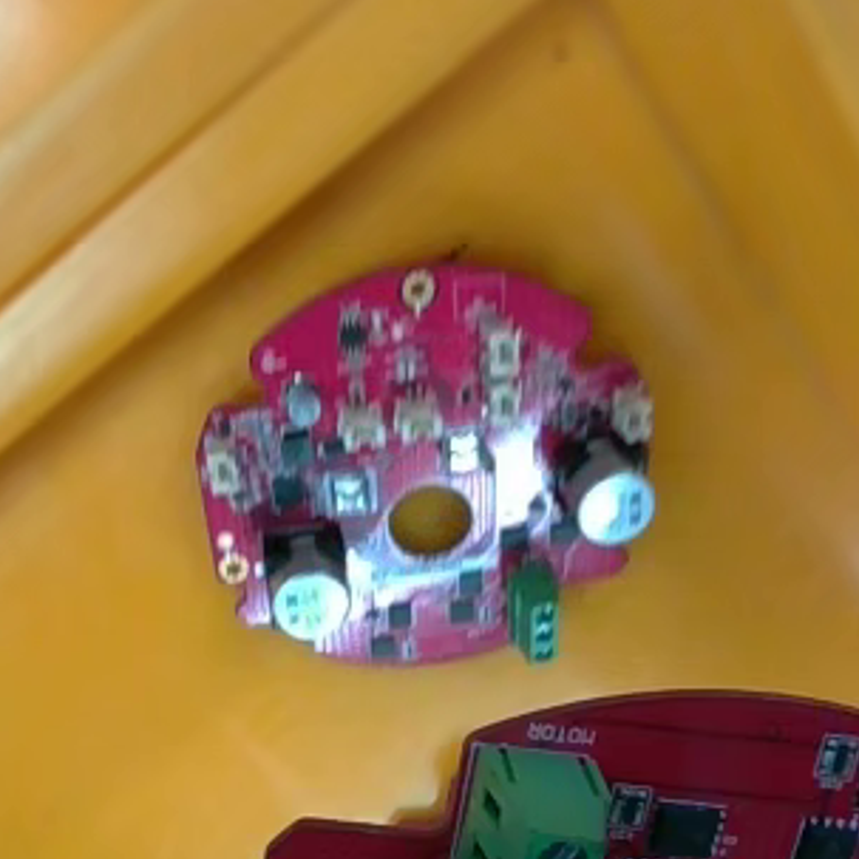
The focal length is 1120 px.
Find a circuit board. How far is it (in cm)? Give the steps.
Location: (401, 466)
Edge pixels: (199, 463), (644, 463)
Size in pixels = 644 - 199 = 445 px
Real size ~ 8.7 cm
Distance from the camera = focal length * real size / size in pixels = 1120 * 8.7 / 445 = 21.9 cm
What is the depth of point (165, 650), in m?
0.25
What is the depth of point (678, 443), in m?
0.24
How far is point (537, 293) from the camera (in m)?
0.21
